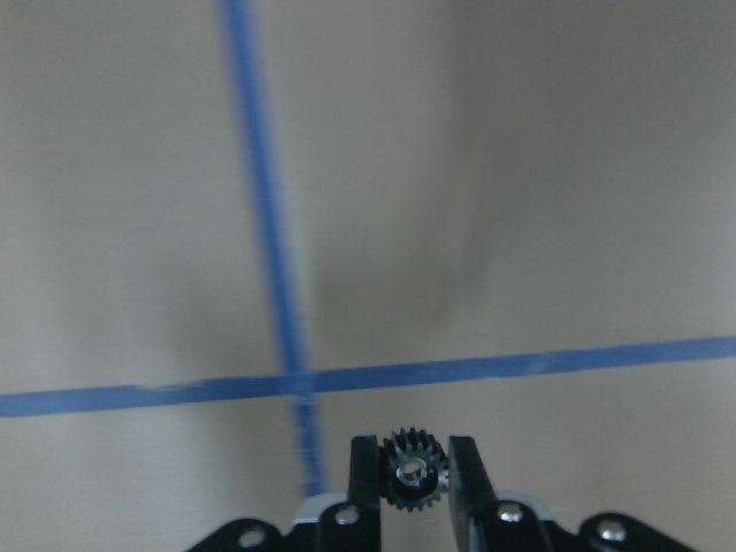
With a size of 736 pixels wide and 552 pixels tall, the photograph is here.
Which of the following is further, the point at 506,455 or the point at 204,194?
the point at 506,455

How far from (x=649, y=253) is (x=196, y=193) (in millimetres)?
188

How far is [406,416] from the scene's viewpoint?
234 millimetres

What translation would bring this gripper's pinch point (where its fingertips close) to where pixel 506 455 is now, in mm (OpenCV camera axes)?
(49, 23, 82)

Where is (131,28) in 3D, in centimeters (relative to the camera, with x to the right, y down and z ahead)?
(-8.6, -9.0, 19.1)

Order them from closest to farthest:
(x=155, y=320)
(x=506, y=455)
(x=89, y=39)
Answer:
1. (x=89, y=39)
2. (x=155, y=320)
3. (x=506, y=455)

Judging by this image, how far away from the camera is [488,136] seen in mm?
210

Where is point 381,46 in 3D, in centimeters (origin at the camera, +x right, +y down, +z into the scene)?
(0.4, -8.6, 19.9)

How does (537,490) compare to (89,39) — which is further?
(537,490)

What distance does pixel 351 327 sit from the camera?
0.223 meters

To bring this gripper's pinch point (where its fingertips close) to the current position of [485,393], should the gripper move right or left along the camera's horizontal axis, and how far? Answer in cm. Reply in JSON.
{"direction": "right", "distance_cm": 3.8}

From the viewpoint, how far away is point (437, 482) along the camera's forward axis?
12.9 centimetres

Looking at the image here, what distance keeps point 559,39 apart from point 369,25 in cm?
7.3

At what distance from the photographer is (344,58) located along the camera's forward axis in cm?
19.9

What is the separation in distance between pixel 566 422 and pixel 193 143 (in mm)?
198

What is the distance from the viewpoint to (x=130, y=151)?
0.200 m

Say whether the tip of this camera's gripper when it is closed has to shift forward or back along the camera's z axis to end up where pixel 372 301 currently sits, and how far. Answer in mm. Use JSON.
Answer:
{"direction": "forward", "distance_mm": 61}

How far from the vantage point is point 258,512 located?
9.40 inches

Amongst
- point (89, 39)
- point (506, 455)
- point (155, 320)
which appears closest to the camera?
point (89, 39)

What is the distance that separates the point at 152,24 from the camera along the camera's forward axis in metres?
0.191

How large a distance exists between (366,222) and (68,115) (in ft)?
0.384

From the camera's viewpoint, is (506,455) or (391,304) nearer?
(391,304)

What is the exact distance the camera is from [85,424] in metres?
0.223

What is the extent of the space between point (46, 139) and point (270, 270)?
0.311 ft

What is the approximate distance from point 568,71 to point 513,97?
2.3 cm

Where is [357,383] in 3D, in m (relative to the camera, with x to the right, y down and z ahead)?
(-0.006, 0.045, 0.228)

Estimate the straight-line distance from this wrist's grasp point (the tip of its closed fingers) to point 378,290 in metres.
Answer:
0.080
